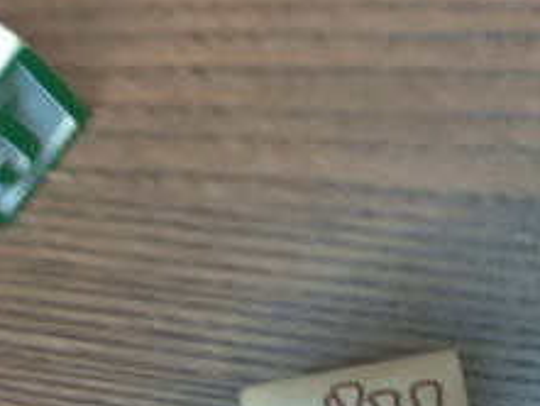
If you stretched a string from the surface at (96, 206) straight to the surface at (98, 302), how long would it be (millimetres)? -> 20 mm
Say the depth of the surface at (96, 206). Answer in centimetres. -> 16.0 cm
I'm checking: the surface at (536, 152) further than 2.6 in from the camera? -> Yes
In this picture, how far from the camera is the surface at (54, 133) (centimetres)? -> 15.9 cm
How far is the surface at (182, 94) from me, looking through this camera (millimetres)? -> 165 mm
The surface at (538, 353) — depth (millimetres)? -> 133 mm
